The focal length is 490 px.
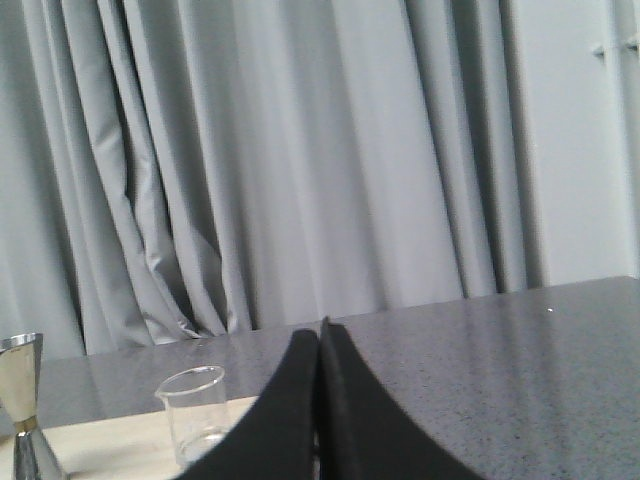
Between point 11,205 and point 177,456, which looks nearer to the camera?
point 177,456

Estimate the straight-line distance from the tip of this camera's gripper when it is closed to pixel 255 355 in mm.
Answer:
585

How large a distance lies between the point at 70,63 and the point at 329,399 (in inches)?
33.59

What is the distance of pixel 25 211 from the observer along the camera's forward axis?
814mm

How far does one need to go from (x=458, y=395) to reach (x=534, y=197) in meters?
0.424

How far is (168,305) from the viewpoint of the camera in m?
0.805

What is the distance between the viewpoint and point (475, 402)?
0.435 meters

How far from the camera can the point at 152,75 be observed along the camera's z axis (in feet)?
2.513

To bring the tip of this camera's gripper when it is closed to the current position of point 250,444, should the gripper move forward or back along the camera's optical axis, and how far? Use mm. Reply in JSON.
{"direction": "back", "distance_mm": 48}

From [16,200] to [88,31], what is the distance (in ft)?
0.982

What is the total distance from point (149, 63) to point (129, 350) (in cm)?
46.7

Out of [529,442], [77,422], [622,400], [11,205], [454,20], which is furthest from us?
[11,205]

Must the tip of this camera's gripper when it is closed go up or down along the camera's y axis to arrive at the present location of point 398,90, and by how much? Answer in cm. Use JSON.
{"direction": "up", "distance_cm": 24.5}

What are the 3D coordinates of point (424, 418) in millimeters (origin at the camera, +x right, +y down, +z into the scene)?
(86, 162, 422)

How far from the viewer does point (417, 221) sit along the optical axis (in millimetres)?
779

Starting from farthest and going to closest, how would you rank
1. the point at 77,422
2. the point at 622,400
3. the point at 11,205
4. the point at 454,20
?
1. the point at 11,205
2. the point at 454,20
3. the point at 77,422
4. the point at 622,400

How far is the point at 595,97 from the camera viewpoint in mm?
734

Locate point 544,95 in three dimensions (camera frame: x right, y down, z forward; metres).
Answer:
(0.334, -0.202, 0.746)

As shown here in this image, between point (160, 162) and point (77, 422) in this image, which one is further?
point (160, 162)

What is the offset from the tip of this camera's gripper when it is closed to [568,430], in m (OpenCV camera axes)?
(0.181, 0.118, 0.250)

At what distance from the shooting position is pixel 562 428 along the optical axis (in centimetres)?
37.0

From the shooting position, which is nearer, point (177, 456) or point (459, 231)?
point (177, 456)

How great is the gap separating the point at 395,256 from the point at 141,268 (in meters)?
0.414

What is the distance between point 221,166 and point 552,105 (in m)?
0.520

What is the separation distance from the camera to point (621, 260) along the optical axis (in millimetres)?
753

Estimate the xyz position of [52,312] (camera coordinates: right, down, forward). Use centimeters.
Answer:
(-45.7, 14.0, 83.2)

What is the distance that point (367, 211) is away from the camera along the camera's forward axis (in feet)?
2.622
